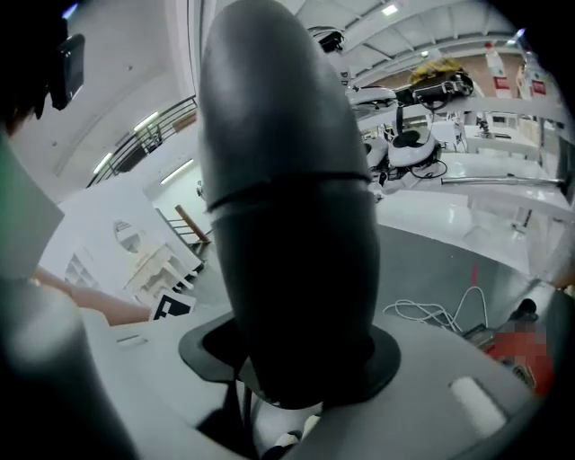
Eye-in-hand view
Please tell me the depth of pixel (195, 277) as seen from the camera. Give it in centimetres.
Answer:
201.9 centimetres
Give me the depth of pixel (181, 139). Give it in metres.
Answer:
2.624 metres
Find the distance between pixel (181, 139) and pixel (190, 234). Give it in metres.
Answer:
2.576 metres
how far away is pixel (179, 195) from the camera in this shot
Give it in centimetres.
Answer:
355.9 centimetres
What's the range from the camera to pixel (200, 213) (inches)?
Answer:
154.6 inches
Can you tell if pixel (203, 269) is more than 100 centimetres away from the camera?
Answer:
yes
